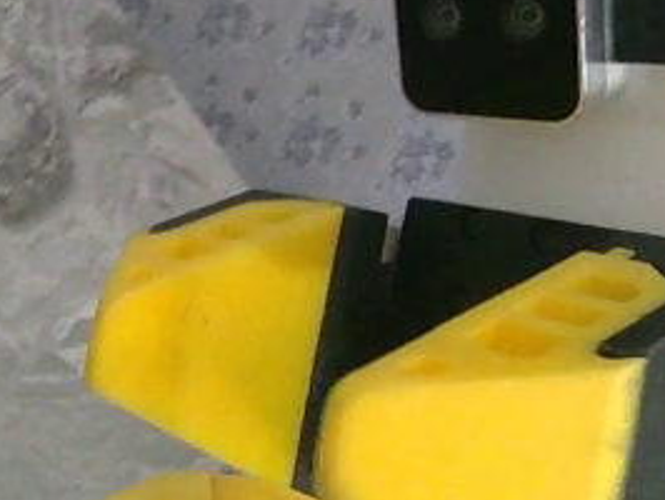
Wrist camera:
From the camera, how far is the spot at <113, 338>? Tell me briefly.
The z-distance from the camera to the spot at <113, 338> is 0.155 m.
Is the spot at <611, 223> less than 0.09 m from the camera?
No
